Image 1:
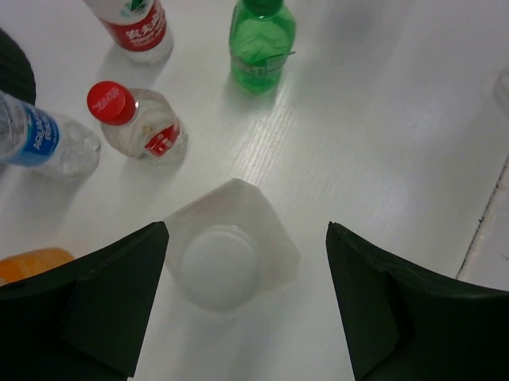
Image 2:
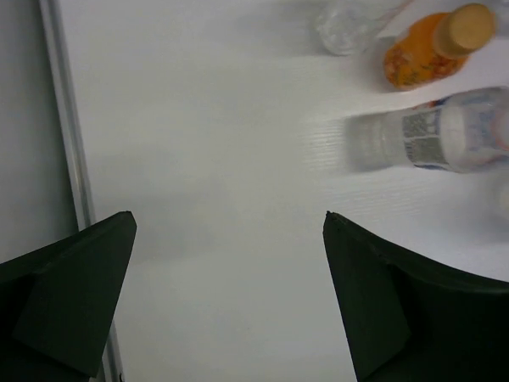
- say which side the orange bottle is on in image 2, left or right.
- right
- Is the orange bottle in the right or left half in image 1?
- left
